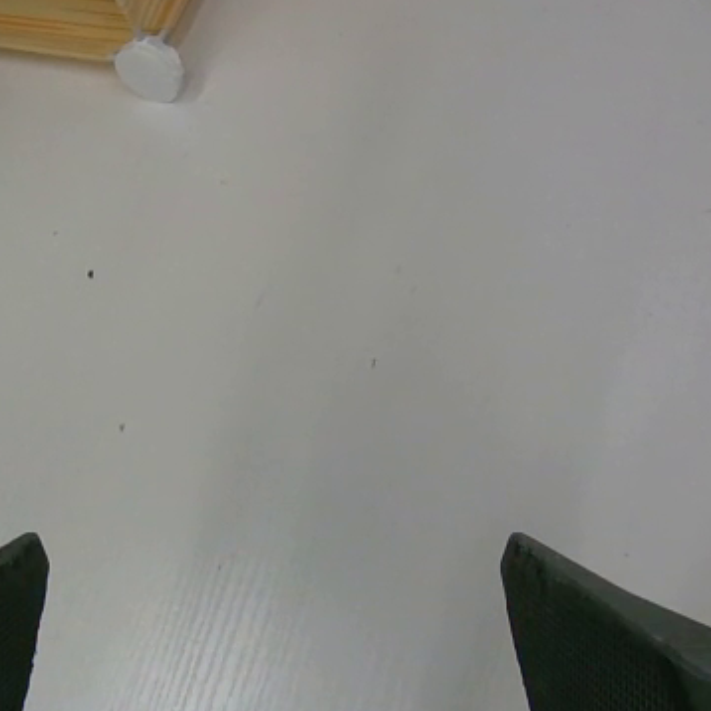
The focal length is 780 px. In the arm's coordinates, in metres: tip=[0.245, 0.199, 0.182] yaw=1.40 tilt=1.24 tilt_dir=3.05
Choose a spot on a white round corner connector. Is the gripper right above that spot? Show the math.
White round corner connector: pixel (149, 64)
Where the gripper would land: (373, 647)
Offset right in the picture: about -0.096 m
Offset up in the picture: about 0.293 m
Picture right, in the arm's axes = (cos(yaw), sin(yaw)) = (cos(1.40), sin(1.40)) = (0.170, 0.985)
Picture up, in the arm's axes = (-sin(yaw), cos(yaw)) = (-0.985, 0.170)
Move = offset right * picture right + offset up * picture up = -0.096 * (0.170, 0.985) + 0.293 * (-0.985, 0.170) = (-0.305, -0.045) m
New position = tip + move = (0.245, 0.199) + (-0.305, -0.045) = (-0.060, 0.154) m
Distance to move = sqrt((-0.305)^2 + (-0.045)^2) = 0.308 m
Lined up (within 0.02 m)? 0.308 >= 0.02, so no
